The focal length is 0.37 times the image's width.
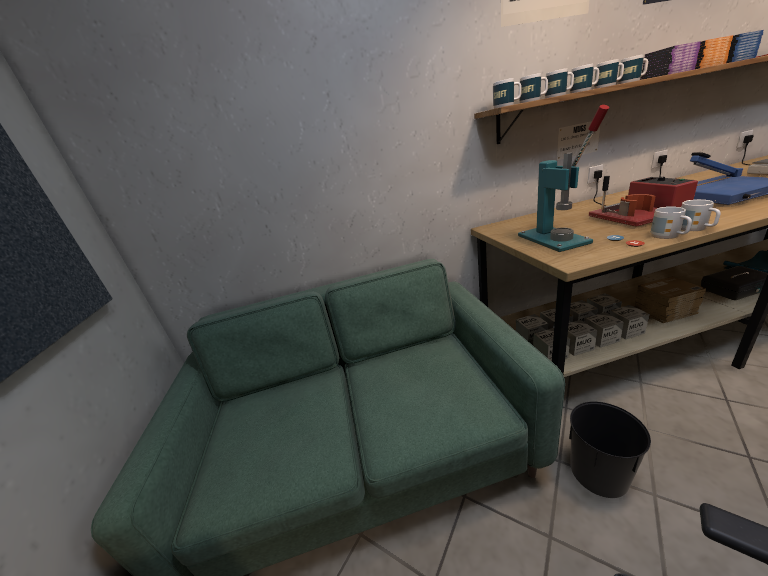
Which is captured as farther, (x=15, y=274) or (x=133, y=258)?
(x=133, y=258)

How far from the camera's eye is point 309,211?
1.408 m

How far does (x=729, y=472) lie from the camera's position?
1.163 meters

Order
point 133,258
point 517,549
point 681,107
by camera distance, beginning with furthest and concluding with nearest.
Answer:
point 681,107 → point 133,258 → point 517,549

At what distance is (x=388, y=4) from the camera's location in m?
1.175

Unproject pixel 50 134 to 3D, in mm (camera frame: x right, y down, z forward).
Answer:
(-1203, -554, 1105)

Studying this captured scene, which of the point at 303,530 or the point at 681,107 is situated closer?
the point at 303,530

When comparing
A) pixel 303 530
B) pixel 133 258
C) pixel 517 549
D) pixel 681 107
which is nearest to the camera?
pixel 303 530

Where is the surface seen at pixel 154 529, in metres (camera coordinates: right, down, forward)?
(-0.654, 0.688, 0.872)

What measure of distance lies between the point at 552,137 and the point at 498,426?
1.392 meters

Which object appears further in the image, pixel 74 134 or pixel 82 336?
pixel 74 134

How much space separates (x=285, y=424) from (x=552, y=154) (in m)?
1.777

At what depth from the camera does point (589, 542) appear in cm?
105.2

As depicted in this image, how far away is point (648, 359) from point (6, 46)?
9.972 feet

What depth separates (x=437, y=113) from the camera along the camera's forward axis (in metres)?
1.366

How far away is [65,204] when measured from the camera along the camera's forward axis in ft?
3.588

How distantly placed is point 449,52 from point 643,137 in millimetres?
1186

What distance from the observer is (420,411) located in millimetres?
1131

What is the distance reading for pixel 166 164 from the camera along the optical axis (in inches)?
47.92

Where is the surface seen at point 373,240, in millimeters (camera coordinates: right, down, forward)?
(-52, -237, 1531)

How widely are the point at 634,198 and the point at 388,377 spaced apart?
1319 millimetres

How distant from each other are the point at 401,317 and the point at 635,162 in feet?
5.163

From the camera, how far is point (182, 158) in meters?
1.221
